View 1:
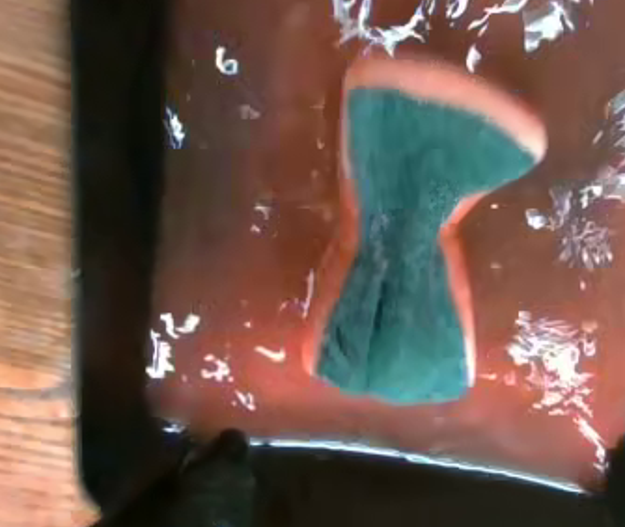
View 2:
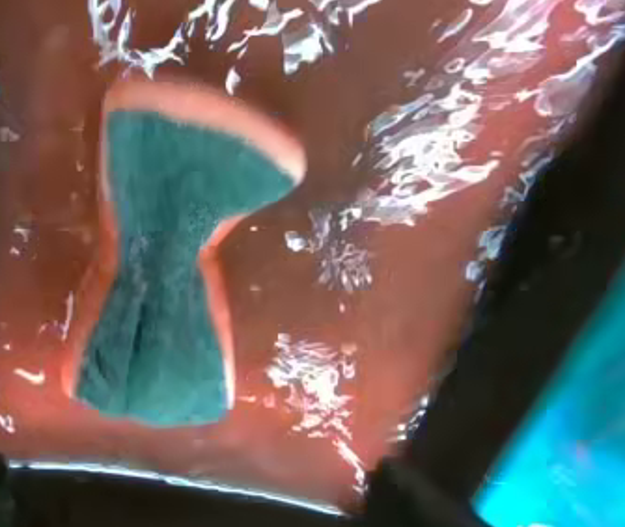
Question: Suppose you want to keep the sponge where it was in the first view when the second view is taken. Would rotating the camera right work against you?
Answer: yes

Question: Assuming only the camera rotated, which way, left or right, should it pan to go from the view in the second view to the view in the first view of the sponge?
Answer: left

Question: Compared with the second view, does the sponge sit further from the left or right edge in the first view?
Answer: left

